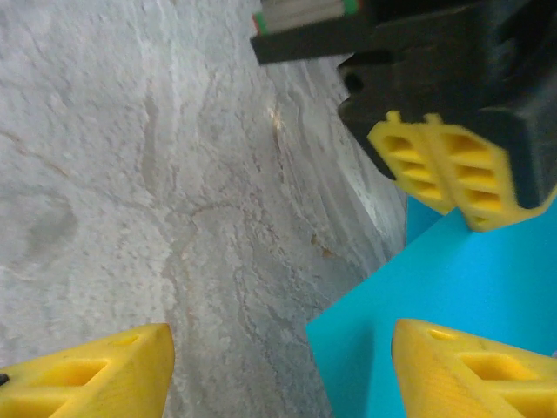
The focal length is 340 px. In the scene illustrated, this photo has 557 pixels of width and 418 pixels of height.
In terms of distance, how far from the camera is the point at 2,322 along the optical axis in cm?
10.9

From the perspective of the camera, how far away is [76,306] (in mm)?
116

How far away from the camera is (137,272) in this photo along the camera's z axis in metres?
0.125

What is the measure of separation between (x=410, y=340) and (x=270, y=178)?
9.1 cm

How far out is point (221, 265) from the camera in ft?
0.440

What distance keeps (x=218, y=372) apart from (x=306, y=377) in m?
0.034

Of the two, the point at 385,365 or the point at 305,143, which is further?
the point at 305,143

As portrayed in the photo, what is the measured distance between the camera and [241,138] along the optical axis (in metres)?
0.156

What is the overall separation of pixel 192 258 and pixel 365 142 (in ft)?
0.253

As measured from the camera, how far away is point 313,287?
0.463 feet

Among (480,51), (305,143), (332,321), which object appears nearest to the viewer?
(480,51)

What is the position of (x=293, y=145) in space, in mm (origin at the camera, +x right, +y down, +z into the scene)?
(7, -30, 162)

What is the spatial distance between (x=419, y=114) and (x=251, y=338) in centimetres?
9.6

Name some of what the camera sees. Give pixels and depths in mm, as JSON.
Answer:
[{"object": "paper", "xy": [452, 279], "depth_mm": 112}]

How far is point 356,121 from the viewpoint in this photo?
100mm

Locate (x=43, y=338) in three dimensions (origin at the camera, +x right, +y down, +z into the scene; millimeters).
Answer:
(-77, 42, 110)

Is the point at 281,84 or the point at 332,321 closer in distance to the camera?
the point at 332,321

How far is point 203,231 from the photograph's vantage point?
5.39 inches
